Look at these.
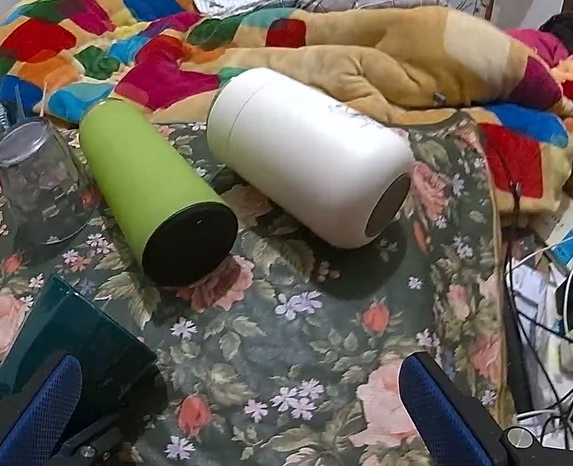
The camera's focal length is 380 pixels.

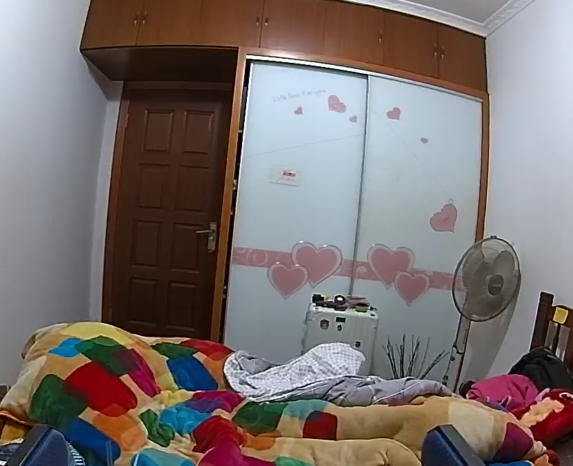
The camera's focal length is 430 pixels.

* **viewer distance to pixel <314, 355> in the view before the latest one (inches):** 8.4
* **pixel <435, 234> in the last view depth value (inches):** 95.0
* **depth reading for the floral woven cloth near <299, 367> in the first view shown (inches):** 8.2
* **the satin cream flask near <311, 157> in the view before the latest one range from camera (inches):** 8.6
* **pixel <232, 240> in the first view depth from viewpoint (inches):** 9.4
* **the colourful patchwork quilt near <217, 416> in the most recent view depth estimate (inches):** 35.1
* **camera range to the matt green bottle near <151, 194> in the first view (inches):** 8.2
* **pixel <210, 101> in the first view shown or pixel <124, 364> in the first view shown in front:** pixel <124, 364> in the first view shown
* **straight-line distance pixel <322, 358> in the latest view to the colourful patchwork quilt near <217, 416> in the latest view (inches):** 18.2
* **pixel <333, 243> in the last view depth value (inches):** 94.1
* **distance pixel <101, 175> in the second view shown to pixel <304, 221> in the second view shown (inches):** 61.8
